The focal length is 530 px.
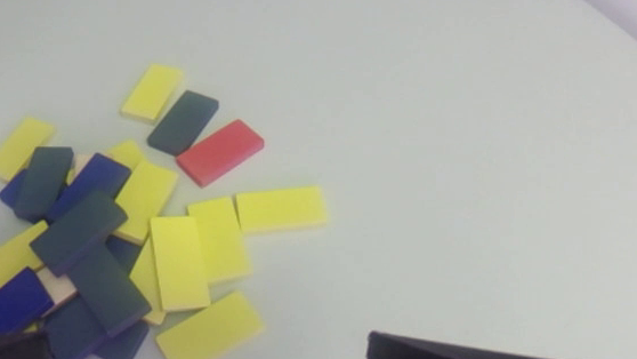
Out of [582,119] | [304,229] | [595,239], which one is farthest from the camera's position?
[582,119]

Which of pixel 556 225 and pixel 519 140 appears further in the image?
pixel 519 140

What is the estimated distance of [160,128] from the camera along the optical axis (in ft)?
0.877

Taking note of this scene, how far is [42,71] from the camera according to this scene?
29.2cm

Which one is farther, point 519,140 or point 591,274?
point 519,140

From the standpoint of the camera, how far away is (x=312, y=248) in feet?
0.792

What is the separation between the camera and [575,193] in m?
0.285

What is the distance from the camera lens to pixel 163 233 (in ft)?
0.717

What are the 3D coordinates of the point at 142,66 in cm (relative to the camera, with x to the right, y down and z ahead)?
(-10.5, -7.0, 30.1)

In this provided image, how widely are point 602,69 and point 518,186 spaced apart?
0.561ft

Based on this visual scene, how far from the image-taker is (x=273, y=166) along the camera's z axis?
26.7 centimetres

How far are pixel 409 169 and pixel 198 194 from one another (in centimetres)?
11.1

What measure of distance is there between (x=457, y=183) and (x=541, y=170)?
2.40 inches

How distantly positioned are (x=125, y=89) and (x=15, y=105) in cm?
6.9

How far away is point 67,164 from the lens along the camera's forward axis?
0.240 metres

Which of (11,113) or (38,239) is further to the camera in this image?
(11,113)

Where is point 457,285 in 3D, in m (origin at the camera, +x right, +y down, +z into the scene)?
(0.067, 0.048, 0.239)

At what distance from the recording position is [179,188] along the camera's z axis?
0.251m

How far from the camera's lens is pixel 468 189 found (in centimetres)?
27.5

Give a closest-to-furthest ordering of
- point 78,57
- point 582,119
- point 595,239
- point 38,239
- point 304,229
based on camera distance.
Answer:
point 38,239
point 304,229
point 595,239
point 78,57
point 582,119

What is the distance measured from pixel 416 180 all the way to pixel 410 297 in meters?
0.067

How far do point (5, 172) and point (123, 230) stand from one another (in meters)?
0.083

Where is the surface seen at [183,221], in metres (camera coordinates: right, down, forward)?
(-0.059, 0.018, 0.225)
